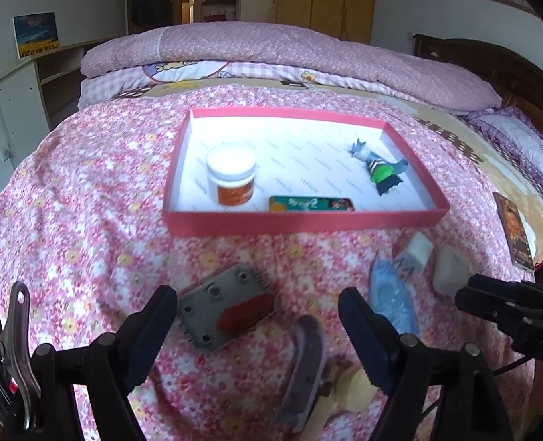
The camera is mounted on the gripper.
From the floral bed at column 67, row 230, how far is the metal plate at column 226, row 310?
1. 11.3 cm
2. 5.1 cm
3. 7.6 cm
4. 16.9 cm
4
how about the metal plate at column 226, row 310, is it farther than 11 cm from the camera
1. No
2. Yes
2
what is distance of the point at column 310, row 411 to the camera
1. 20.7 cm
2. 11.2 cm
2
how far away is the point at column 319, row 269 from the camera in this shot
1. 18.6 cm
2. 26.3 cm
1
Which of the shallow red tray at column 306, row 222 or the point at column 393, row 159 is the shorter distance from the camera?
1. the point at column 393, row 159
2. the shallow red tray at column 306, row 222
2
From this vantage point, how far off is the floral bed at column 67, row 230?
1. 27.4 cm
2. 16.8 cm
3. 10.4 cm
2
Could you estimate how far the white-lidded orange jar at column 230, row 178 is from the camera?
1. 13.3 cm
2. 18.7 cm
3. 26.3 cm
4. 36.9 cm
2
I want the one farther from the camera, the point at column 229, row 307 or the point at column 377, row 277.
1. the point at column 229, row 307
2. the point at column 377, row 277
2
